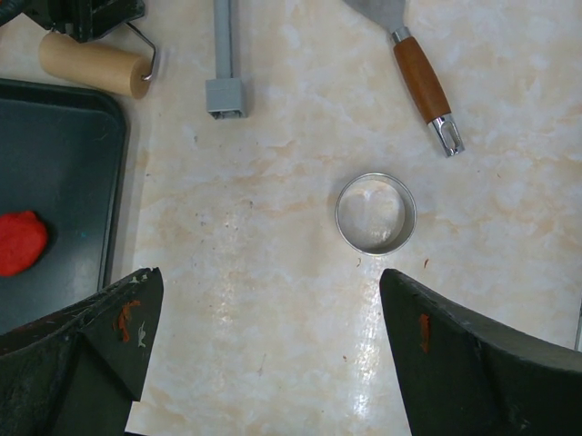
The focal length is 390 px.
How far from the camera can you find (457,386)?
86 millimetres

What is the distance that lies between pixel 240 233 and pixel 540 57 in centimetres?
32.3

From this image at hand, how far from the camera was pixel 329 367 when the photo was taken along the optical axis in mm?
378

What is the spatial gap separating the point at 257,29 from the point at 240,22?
19 millimetres

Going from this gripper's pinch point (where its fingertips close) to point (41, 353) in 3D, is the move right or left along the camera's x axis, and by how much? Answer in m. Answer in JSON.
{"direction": "left", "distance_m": 0.038}

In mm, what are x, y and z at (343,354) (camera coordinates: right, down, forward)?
(50, 131, 377)

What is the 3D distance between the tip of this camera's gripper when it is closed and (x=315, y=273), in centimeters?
23.4

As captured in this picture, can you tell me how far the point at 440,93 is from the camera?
0.347 meters

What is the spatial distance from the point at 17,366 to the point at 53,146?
0.395 meters

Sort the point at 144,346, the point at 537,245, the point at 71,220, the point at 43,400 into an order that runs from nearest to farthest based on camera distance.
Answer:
the point at 43,400
the point at 144,346
the point at 537,245
the point at 71,220

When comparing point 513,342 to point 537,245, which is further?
point 537,245

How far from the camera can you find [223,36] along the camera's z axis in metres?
0.358

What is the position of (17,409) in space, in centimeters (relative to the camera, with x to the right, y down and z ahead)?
(-4.7, 3.3, 6.5)

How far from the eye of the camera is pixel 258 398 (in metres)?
0.382

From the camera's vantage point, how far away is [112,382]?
10.2 cm

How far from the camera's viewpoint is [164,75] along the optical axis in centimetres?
38.5

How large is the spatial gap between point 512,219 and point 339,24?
244 mm

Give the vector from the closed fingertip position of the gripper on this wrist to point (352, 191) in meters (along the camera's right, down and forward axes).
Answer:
(0.067, -0.047, 0.227)

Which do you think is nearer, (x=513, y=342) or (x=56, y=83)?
(x=513, y=342)

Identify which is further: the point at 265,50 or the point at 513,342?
the point at 265,50

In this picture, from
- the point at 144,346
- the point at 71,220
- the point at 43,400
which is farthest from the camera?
the point at 71,220

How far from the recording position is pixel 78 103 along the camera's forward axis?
1.261ft

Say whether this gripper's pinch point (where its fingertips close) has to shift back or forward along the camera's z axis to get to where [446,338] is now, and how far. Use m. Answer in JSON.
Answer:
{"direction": "back", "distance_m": 0.057}

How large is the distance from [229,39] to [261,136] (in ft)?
0.303

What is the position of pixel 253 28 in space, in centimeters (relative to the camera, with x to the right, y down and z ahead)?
(-3.7, -18.4, 38.0)

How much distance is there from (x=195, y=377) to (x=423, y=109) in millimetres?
333

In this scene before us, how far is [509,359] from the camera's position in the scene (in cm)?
6.9
